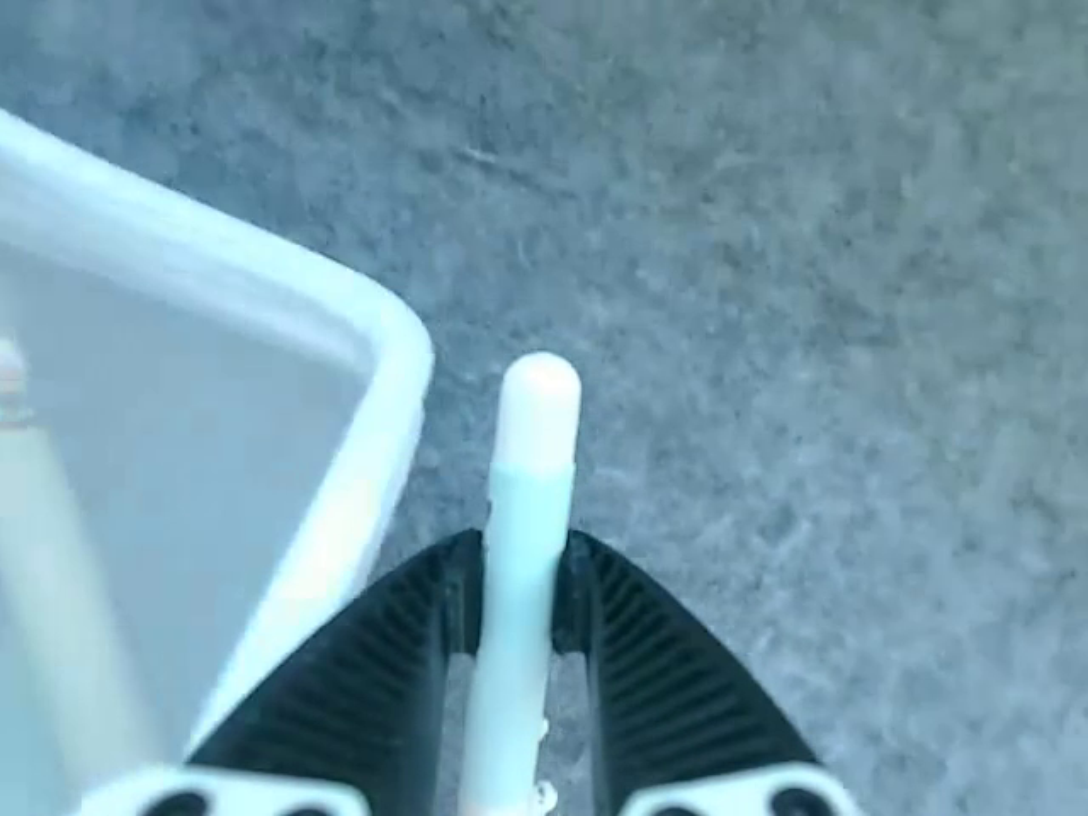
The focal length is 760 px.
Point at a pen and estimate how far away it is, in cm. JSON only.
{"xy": [531, 442], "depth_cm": 11.9}
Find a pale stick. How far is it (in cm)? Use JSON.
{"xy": [43, 529], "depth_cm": 17.3}
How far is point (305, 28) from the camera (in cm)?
16.2
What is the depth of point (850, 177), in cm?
16.5
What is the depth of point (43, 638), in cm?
17.4
